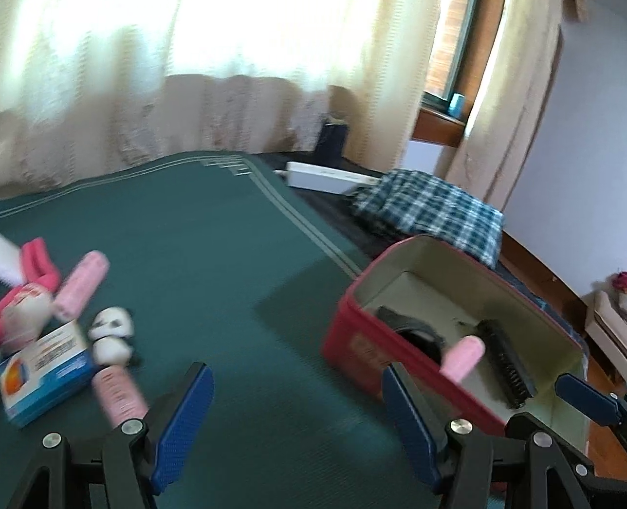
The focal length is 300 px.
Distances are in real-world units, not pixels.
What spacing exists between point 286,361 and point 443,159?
3.754ft

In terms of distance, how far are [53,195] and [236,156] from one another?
326 mm

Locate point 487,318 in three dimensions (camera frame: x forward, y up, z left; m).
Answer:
(0.300, -0.068, -0.202)

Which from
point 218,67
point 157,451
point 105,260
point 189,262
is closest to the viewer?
point 157,451

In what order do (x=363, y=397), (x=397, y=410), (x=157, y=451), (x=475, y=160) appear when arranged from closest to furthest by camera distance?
(x=157, y=451) < (x=397, y=410) < (x=363, y=397) < (x=475, y=160)

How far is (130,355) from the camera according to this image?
0.569 ft

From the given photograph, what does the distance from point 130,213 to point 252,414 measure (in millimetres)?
290

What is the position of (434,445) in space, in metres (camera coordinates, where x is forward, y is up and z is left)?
(0.063, -0.050, -0.033)

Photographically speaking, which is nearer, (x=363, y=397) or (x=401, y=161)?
(x=363, y=397)

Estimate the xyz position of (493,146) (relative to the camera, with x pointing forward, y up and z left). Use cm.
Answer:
(101.6, 46.3, -74.0)

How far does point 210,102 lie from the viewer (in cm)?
45.3

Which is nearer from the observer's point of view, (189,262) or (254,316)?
(254,316)

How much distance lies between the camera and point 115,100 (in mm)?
324

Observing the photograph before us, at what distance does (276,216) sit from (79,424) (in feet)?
1.048

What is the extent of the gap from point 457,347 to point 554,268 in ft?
8.669

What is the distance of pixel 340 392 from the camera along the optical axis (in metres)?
0.203

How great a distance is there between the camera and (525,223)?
2153 mm

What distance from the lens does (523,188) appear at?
6.882ft

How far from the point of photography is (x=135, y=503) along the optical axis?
3.7 centimetres

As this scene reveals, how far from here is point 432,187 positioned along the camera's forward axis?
1.419 feet

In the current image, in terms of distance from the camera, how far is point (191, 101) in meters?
0.429

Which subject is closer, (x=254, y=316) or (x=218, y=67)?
(x=254, y=316)

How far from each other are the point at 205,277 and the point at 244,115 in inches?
14.75
